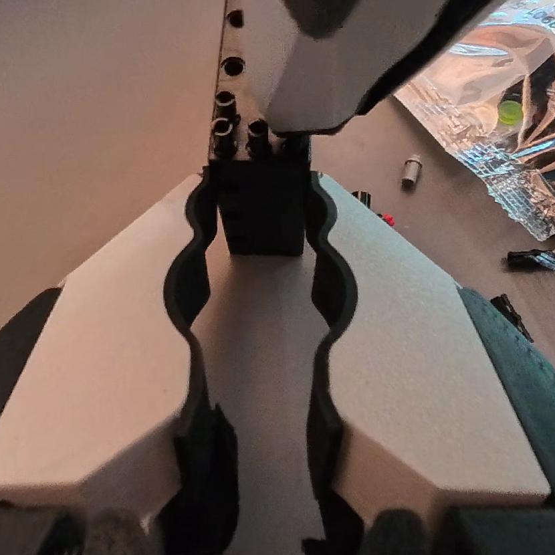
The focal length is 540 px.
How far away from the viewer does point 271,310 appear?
169 mm

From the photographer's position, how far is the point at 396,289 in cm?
9.5

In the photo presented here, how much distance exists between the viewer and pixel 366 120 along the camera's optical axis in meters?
0.193

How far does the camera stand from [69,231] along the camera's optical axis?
17.9cm

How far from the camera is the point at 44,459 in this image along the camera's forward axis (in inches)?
2.65

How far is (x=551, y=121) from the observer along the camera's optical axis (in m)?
0.176

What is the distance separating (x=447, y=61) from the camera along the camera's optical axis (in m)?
0.193

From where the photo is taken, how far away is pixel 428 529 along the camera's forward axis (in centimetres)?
6.7

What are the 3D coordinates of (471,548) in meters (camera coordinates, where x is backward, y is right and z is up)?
(-0.061, 0.021, -0.028)

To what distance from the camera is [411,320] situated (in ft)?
0.289
